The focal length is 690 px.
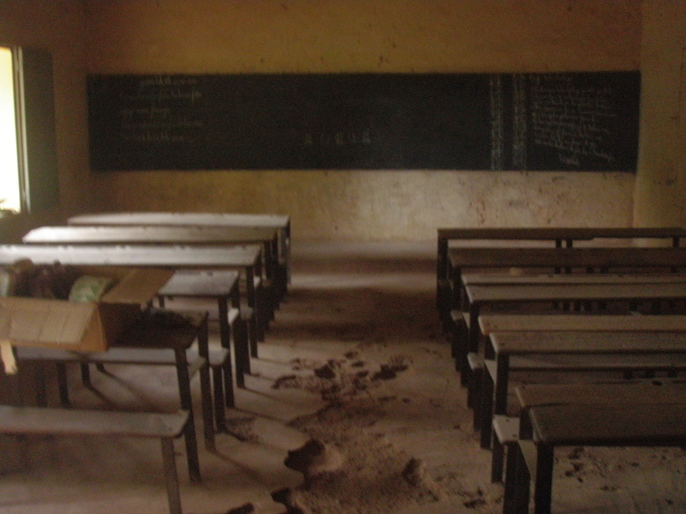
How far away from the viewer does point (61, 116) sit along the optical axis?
595cm

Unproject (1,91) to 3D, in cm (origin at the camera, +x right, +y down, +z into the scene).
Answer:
(-259, -126, 525)

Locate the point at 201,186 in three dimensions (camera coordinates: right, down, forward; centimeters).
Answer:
(-134, -67, 657)

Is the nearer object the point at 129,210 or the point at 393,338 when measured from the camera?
the point at 393,338

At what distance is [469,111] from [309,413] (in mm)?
4253

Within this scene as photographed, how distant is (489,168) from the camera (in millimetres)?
6441

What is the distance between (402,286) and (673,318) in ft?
9.31

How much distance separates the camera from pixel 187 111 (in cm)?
647

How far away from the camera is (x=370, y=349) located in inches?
145

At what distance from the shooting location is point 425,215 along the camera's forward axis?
656cm

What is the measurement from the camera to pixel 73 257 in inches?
124

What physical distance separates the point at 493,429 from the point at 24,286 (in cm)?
165

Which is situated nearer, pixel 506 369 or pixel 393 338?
pixel 506 369

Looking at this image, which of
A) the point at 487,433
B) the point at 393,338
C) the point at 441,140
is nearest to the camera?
the point at 487,433

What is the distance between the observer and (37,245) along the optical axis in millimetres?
3666

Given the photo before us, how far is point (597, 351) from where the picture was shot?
1.95 metres

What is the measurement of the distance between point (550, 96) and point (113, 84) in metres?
4.03

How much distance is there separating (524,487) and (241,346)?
1.71 m

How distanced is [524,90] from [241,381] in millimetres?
4340

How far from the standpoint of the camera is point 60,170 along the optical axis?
5.91m

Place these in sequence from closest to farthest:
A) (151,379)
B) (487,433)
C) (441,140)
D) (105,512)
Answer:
(105,512), (487,433), (151,379), (441,140)

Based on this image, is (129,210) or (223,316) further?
(129,210)

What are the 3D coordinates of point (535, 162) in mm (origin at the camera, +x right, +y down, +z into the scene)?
(1776, -875, 6395)
